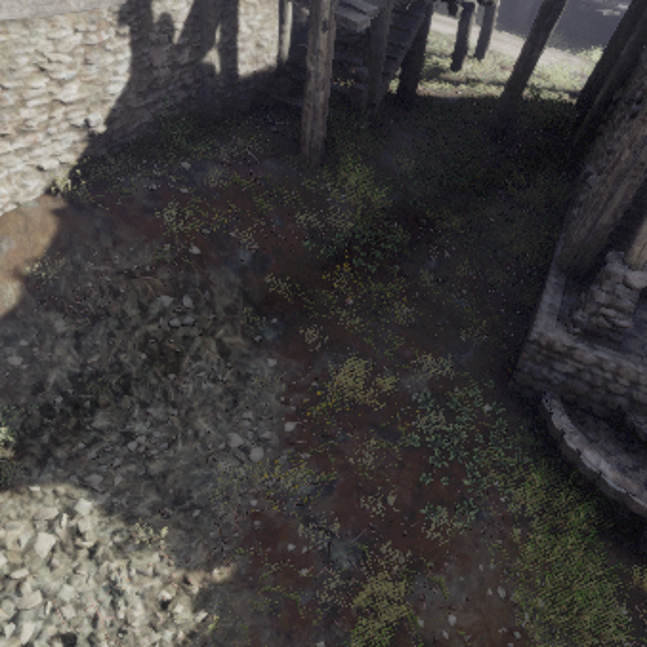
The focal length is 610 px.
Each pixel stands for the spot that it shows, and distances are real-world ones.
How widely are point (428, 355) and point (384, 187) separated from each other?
3.89m

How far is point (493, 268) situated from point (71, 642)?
28.3ft

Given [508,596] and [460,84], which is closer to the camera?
[508,596]

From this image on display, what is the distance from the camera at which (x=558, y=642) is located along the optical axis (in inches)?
261

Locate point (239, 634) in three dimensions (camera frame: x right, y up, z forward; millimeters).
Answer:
(-868, -3362, 6636)

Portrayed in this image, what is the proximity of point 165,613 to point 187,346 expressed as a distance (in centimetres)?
356

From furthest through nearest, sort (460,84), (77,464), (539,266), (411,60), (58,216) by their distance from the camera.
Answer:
(460,84) → (411,60) → (539,266) → (58,216) → (77,464)

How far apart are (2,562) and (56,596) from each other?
724 mm

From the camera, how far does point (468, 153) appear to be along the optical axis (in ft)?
44.5

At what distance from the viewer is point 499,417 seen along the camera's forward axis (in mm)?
8944

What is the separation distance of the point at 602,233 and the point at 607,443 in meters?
3.42

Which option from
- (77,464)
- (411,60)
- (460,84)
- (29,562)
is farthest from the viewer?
(460,84)

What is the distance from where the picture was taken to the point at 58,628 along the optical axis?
6.53 meters

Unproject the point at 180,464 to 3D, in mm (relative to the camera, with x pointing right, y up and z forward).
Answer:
(-1765, -1803, 7942)

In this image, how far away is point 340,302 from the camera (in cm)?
1005

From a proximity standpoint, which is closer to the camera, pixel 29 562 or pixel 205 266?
pixel 29 562

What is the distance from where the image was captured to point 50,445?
788cm

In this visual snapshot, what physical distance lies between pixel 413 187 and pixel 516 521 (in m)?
6.75

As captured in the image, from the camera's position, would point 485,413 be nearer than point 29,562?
No

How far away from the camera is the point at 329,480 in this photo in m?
7.97

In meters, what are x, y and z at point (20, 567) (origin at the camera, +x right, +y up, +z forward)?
(-3.22, -2.65, 6.91)

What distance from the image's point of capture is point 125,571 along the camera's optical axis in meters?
6.98

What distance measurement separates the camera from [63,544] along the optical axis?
711 cm
